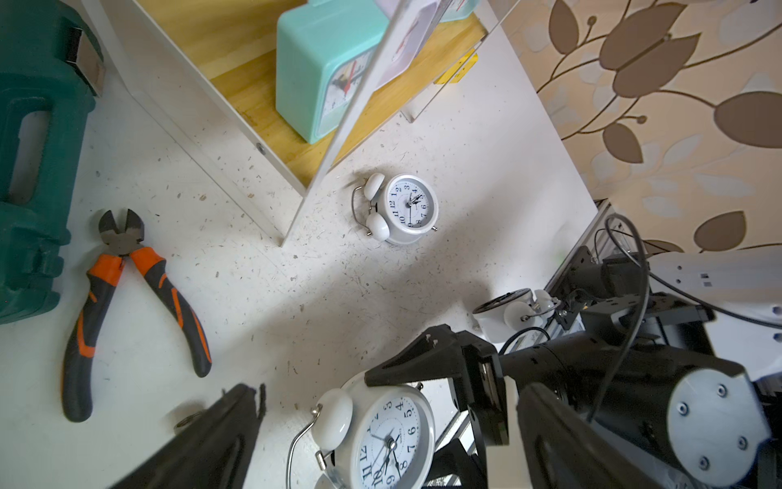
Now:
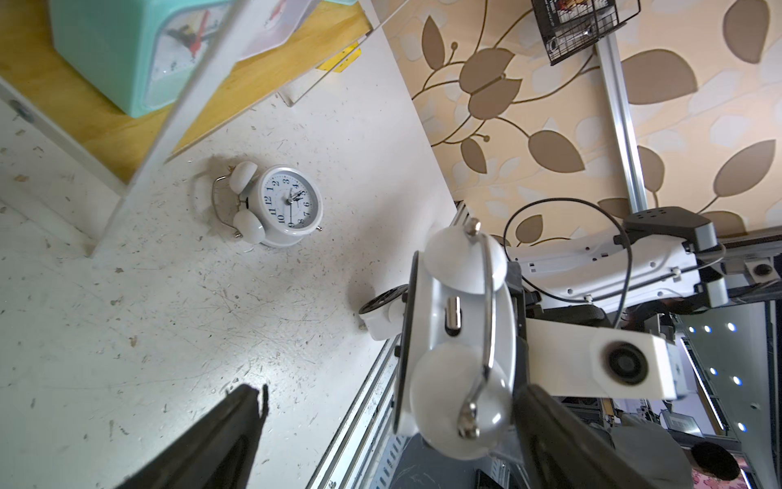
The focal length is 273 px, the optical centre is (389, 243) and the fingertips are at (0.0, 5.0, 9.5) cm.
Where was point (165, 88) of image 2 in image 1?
[329, 120]
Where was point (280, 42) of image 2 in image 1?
[404, 68]
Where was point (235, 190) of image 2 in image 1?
[368, 197]
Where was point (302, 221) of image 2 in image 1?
[420, 221]
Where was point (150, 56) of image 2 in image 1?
[322, 101]
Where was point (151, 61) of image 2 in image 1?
[322, 104]
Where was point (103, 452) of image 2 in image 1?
[283, 381]
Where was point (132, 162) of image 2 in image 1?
[310, 174]
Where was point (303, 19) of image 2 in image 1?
[422, 44]
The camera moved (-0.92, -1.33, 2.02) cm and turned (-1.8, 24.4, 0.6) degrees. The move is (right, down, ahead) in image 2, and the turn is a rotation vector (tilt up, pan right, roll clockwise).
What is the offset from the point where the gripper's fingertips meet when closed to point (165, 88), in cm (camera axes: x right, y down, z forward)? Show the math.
In image 1: (329, 120)
Lens distortion: small
Corrected for the turn = (329, 120) rotated by (1.8, -24.4, -0.6) degrees = (180, 82)
Shift in x = 180 - 165 = 15 px
Pixels from centre = 180 - 389 = -209 px
Depth = (focal length · move right - pixels from centre · move ahead) / shift = (273 · (-0.92) - (-209) · 2.02) / 15 = (-251.16 - (-422.18)) / 15 = 171.02 / 15 = 11.4 cm
Right of the camera ≈ -9.4 cm
Down from the camera ≈ -6.1 cm
From the fingertips = (right, down, depth) - fingertips = (-9.4, -6.1, 11.4) - (0.0, 5.0, 9.5) = (-9.4, -11.1, 1.9) cm
If I closed now, would that point be between the fingertips? no
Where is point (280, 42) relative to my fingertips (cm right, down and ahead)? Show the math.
In image 1: (404, 68)
Lens distortion: small
Corrected for the turn = (404, 68) rotated by (1.8, -24.4, -0.6) degrees = (280, 42)
Shift in x = 280 - 280 = 0 px, too small to triangulate
Estimated depth ≈ 18.3 cm
Right of the camera ≈ -7.3 cm
Down from the camera ≈ -12.7 cm
From the fingertips = (right, down, depth) - fingertips = (-7.3, -12.7, 18.3) - (0.0, 5.0, 9.5) = (-7.3, -17.7, 8.8) cm
If I closed now, would that point be between the fingertips? no
